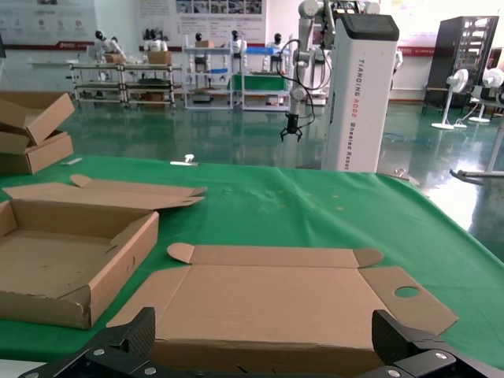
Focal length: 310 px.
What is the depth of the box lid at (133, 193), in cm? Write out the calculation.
Real span ≈ 30.5 cm
Endpoints: (27, 185), (200, 199)
Apparent span = √((200 - 27)² + (199 - 185)²) = 174 px
Distance from the camera = focal length · real span / apparent span = 310 · 30.5 / 174 = 54.3 cm
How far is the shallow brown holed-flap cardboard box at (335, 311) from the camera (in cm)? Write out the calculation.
Real span ≈ 33.9 cm
Endpoints: (124, 305), (455, 315)
Apparent span = √((455 - 124)² + (315 - 305)²) = 331 px
Distance from the camera = focal length · real span / apparent span = 310 · 33.9 / 331 = 31.7 cm
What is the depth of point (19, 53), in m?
4.280
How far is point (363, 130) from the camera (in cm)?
149.2
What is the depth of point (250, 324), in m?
0.277
